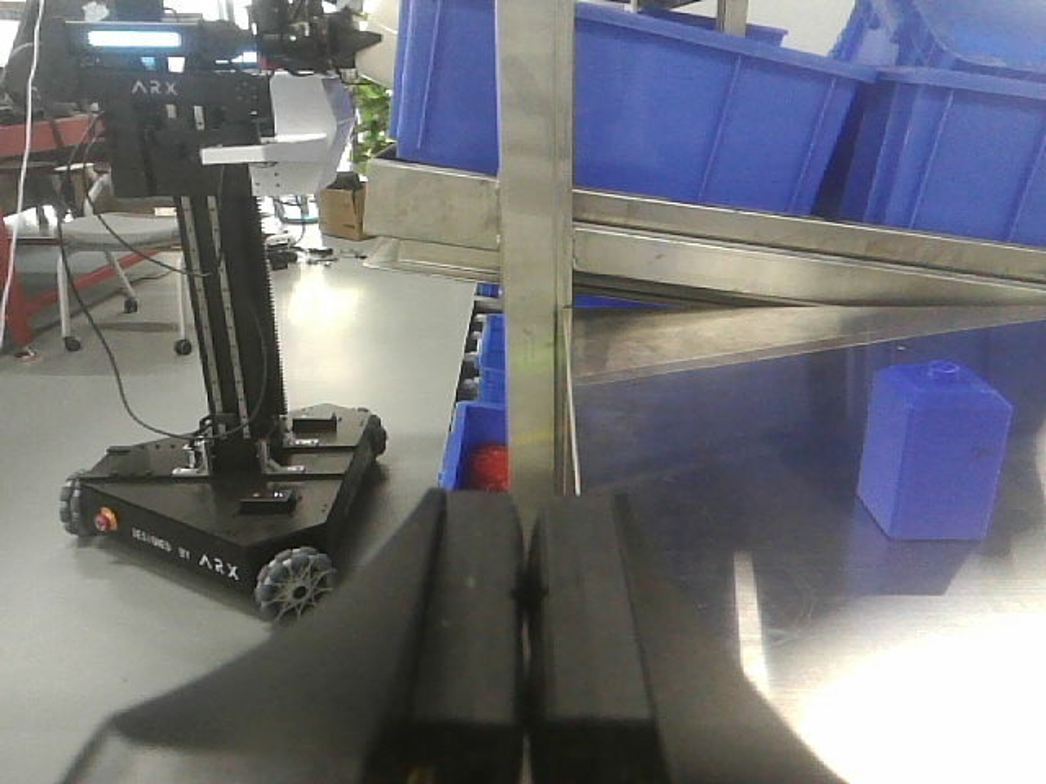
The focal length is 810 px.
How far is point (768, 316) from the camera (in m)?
0.702
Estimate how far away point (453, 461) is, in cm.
109.5
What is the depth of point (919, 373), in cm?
37.2
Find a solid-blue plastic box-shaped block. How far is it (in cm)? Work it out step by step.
Location: (938, 423)
Edges: (920, 538), (947, 362)
Span in pixels = sqrt((947 - 920)^2 + (538 - 362)^2) = 178 px
True span ≈ 8.0 cm
Distance = focal length * true span / span in pixels = 810 * 8.0 / 178 = 36.4 cm
